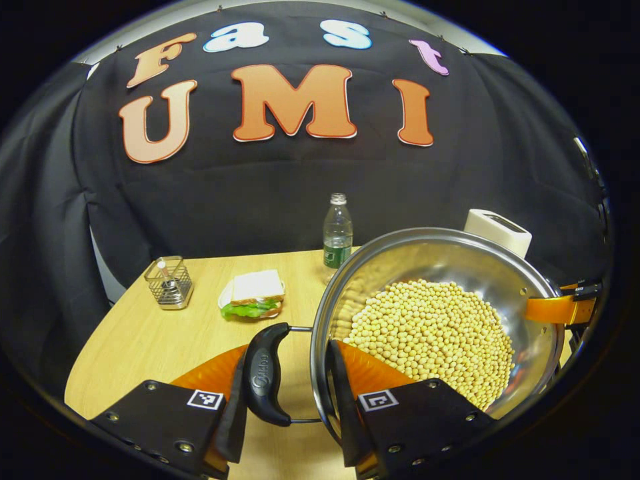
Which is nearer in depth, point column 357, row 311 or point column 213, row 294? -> point column 357, row 311
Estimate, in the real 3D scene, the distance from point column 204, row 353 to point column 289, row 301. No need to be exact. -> 147 mm
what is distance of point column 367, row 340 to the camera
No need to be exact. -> 170 mm
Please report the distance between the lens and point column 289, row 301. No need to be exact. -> 295 mm
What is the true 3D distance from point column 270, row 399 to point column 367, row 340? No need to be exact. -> 118 mm
